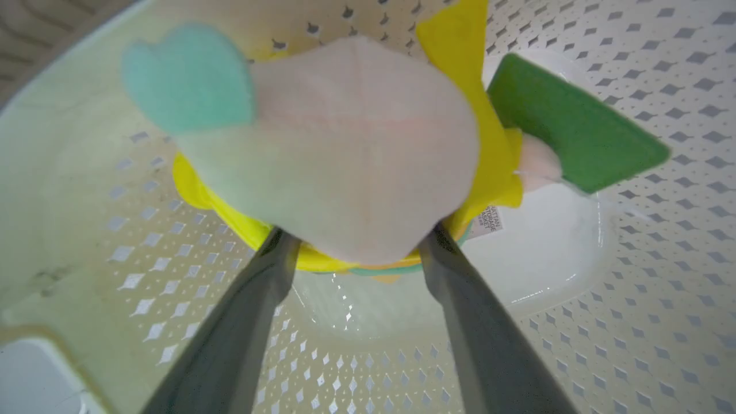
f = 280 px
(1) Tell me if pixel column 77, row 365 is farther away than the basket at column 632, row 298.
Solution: no
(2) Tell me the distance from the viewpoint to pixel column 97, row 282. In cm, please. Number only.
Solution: 11.0
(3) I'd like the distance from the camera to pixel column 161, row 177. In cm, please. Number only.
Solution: 13.7
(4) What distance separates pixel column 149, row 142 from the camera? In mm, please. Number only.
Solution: 118
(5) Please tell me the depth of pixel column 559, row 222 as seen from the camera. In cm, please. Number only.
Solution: 19.8
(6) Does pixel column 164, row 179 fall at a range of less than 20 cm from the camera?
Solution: yes
